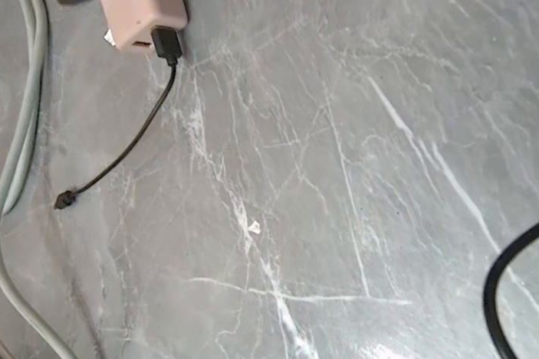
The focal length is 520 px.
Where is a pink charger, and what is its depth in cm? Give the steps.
Location: (146, 7)
Endpoints: (108, 30), (185, 5)
Size in pixels = sqrt((185 - 108)**2 + (30 - 5)**2) = 81 px
Physical size ~ 4.5 cm
Depth = focal length * physical size / size in pixels = 520 * 4.5 / 81 = 28.9 cm
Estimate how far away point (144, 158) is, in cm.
31.3
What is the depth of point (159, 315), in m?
0.306
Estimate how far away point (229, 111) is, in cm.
27.0
